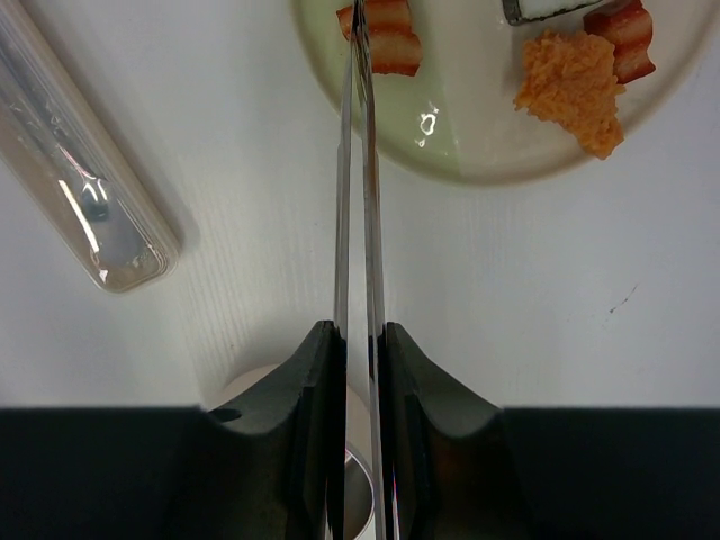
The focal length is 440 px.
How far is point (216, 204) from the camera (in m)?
0.252
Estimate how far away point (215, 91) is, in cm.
22.8
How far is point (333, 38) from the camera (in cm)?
21.4
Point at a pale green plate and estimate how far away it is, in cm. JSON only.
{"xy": [450, 141], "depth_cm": 23.4}
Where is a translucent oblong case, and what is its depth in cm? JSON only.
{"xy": [84, 180], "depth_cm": 22.8}
